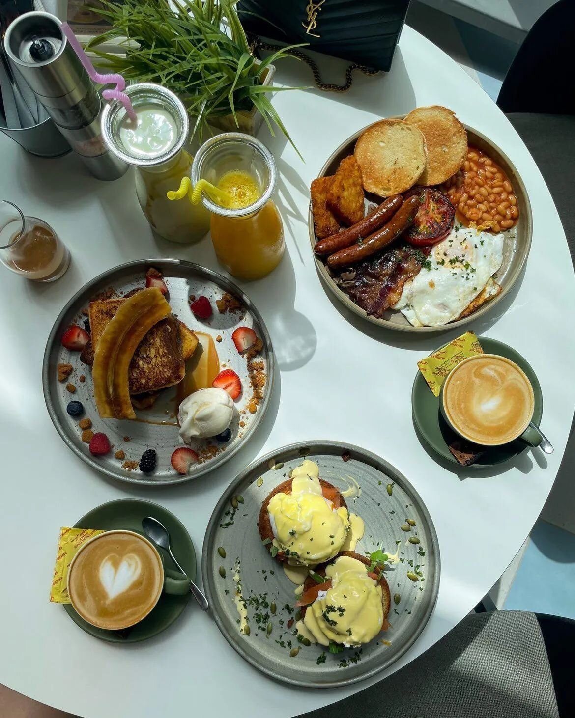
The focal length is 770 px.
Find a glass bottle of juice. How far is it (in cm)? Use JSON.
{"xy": [157, 158], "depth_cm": 72.0}
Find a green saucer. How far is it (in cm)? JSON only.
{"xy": [179, 548], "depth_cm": 81.5}
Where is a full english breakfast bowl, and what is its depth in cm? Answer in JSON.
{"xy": [420, 223], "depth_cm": 85.6}
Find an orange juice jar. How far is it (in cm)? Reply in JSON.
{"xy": [245, 205], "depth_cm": 77.1}
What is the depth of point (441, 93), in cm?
90.9
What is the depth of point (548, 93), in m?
0.993
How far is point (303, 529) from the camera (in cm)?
77.7
